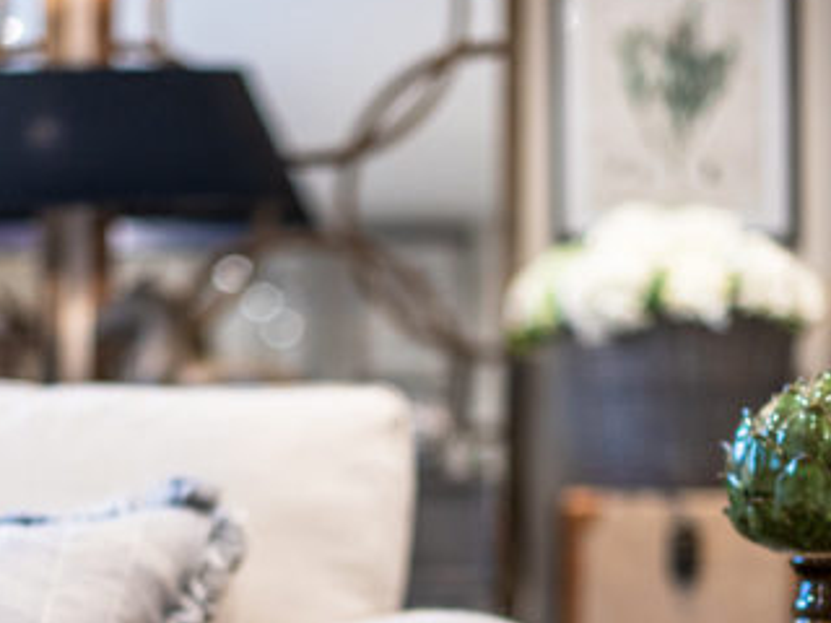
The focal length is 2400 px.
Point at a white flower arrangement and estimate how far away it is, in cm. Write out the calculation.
Pixel: (660, 276)
Edges: (507, 289), (808, 268)
Size in pixels = sqrt((808 - 507)^2 + (289 - 268)^2) = 302 px
Actual size ≈ 43.0 cm
Depth = focal length * actual size / size in pixels = 2400 * 43.0 / 302 = 341.7 cm
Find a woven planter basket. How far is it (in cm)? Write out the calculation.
Pixel: (621, 429)
Edges: (507, 530), (759, 320)
Size in pixels = sqrt((759 - 507)^2 + (530 - 320)^2) = 328 px
Actual size ≈ 47.4 cm
Depth = focal length * actual size / size in pixels = 2400 * 47.4 / 328 = 346.8 cm
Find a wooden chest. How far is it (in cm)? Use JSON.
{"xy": [660, 595], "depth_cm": 340.8}
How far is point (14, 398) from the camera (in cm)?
281.0
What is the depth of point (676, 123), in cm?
370.3
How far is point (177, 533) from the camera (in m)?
2.573
